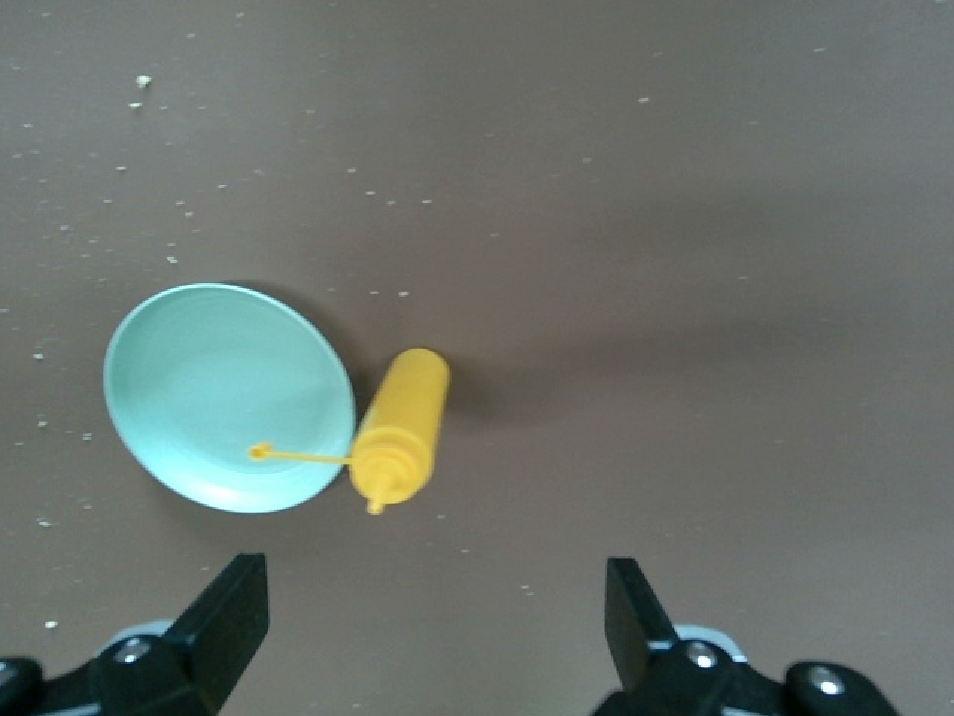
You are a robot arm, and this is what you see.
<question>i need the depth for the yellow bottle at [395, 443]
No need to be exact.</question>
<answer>I'd say 0.33 m.</answer>
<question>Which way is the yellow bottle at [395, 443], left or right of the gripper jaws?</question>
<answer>Left, as far as I can tell.</answer>
